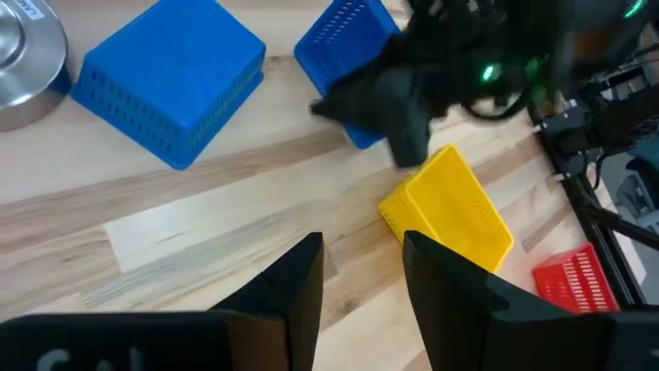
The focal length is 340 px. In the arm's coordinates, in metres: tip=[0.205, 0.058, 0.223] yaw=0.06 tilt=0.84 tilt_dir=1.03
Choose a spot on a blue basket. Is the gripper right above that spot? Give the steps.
Blue basket: at (172, 73)
Where the gripper would land: (207, 278)
Offset right in the image ≈ -0.057 m
Offset up in the image ≈ 0.158 m
Image right, in the arm's axes = (cos(yaw), sin(yaw)) = (cos(0.06), sin(0.06)) = (0.998, 0.060)
Image up, in the arm's axes = (-sin(yaw), cos(yaw)) = (-0.060, 0.998)
Move = offset right * image right + offset up * image up = -0.057 * (0.998, 0.060) + 0.158 * (-0.060, 0.998) = (-0.066, 0.154) m
New position = tip + move = (0.205, 0.058) + (-0.066, 0.154) = (0.139, 0.212) m
Distance to move = sqrt((-0.066)^2 + 0.154^2) = 0.168 m
Lined up (within 0.02 m)? 0.168 >= 0.02, so no
